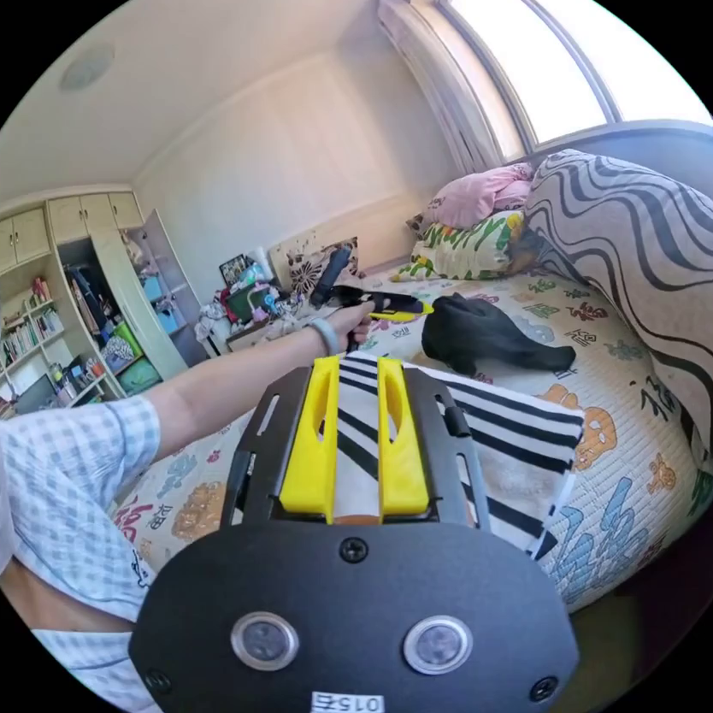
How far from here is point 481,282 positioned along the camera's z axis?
2.911 feet

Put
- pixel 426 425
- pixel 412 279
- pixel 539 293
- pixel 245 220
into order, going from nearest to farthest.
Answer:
pixel 426 425 < pixel 539 293 < pixel 412 279 < pixel 245 220

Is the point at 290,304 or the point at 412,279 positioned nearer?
the point at 412,279

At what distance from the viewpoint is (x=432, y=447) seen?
7.1 cm

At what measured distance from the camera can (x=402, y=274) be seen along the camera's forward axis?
1348 millimetres

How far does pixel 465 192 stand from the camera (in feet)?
3.175

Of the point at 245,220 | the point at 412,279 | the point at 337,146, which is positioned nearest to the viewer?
the point at 412,279

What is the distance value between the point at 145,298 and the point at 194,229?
2.872 ft

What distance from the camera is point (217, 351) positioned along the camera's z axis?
2.017 m

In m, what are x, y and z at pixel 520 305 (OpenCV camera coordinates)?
(0.489, -0.155, 0.612)

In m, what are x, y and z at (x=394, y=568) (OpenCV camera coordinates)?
(0.008, 0.045, 0.038)

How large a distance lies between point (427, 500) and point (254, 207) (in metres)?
2.527

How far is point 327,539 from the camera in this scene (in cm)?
4.5

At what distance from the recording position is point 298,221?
1954mm

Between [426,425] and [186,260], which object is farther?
[186,260]

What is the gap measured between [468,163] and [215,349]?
2.575 meters

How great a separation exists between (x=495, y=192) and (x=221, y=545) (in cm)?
131.0

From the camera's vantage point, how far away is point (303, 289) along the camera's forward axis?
6.032 ft

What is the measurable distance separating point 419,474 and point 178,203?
121.25 inches

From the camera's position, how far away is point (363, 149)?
1.622 m

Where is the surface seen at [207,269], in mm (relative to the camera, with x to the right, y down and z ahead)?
(-1571, -922, 2160)

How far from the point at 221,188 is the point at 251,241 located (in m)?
0.659
